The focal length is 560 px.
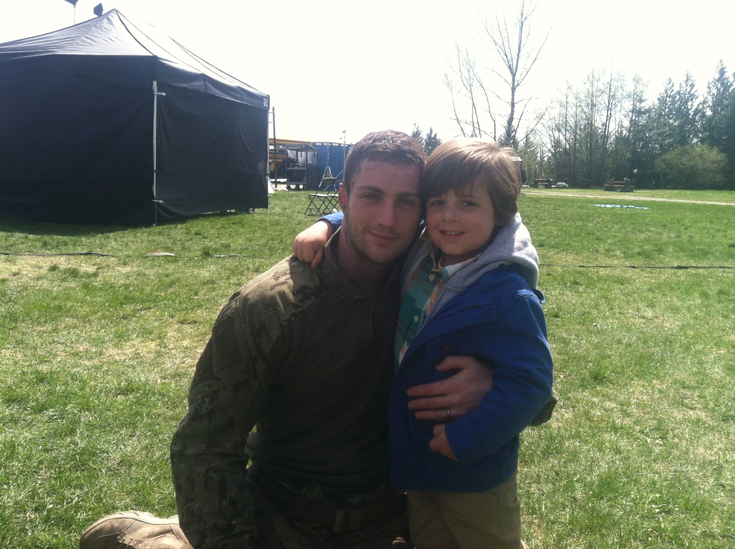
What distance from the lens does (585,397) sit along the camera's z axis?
4.27 m

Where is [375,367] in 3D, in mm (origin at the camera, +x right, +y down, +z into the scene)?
(28, 329, 1986)

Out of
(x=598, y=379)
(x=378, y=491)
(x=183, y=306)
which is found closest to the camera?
(x=378, y=491)

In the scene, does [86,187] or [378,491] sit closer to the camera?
[378,491]

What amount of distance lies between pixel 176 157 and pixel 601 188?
40.9 m

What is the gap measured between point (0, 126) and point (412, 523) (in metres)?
12.6

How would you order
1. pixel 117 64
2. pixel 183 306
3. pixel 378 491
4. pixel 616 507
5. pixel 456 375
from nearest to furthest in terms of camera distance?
pixel 456 375 < pixel 378 491 < pixel 616 507 < pixel 183 306 < pixel 117 64

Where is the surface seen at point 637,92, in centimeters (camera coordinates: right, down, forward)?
(2474, -1667, 5159)

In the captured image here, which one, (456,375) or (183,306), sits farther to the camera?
(183,306)

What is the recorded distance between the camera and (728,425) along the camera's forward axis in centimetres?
390

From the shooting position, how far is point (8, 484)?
9.13 feet

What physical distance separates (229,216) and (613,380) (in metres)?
11.0

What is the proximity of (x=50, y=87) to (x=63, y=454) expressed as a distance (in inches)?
407

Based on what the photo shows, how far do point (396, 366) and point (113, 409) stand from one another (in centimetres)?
237

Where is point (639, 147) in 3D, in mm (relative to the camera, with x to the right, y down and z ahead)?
(24730, -11589, 51281)

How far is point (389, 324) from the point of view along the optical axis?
204 cm

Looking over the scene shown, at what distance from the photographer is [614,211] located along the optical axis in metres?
19.1

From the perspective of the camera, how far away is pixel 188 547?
201 centimetres

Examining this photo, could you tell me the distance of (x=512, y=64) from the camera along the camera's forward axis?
1209 inches

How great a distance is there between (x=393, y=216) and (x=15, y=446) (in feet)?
8.43

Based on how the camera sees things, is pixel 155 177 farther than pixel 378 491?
Yes

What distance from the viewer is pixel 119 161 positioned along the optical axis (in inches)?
444

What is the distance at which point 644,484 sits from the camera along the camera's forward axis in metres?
3.16
